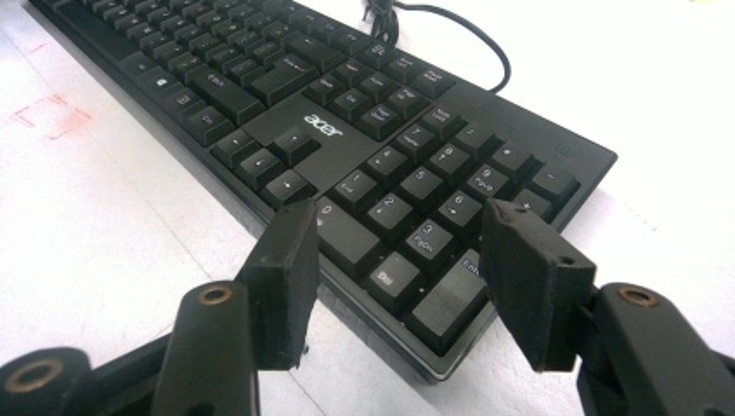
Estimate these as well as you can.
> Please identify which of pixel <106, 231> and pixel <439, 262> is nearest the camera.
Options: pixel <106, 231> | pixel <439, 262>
pixel <439, 262>
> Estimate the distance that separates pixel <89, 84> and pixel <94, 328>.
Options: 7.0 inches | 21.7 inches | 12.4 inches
7.0 inches
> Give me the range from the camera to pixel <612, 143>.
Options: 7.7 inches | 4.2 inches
7.7 inches
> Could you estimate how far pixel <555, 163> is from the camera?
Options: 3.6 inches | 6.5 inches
6.5 inches
